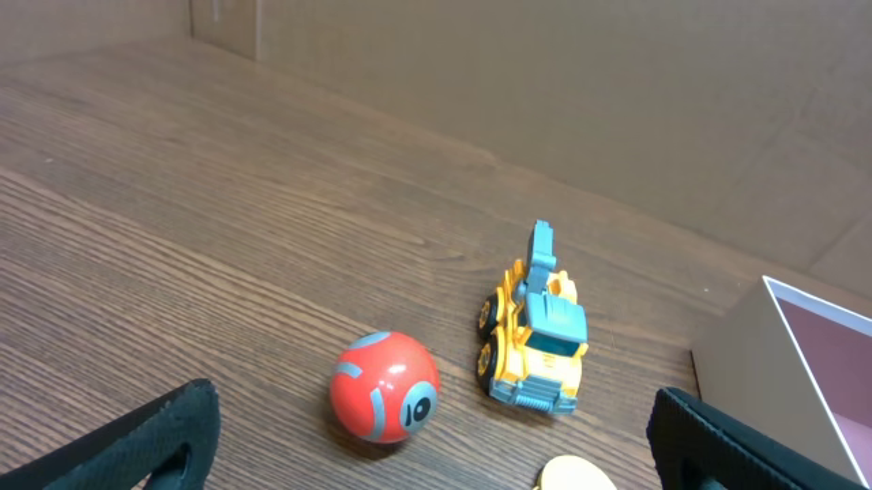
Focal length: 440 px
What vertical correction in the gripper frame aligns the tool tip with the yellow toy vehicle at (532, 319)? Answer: down 8.7 cm
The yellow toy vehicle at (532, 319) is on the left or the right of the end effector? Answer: right
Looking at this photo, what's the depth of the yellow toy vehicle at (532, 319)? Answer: about 27.0 cm
